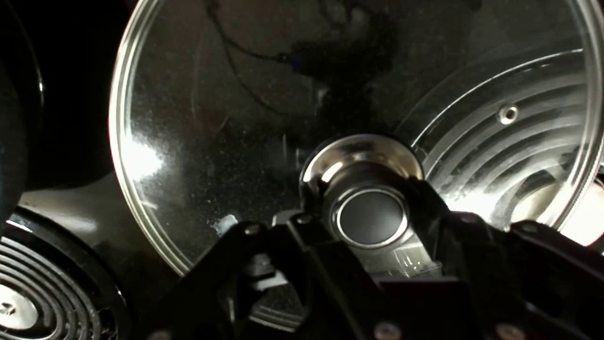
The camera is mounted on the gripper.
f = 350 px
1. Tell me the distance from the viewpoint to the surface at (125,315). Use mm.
335 millimeters.
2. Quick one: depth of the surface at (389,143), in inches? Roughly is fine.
7 inches.
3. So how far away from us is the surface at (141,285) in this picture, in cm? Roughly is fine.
32 centimeters.
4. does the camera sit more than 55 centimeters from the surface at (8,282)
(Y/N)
N.
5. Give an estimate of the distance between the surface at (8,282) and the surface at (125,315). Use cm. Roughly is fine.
11 centimeters.
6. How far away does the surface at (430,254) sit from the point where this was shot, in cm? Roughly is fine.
14 centimeters.
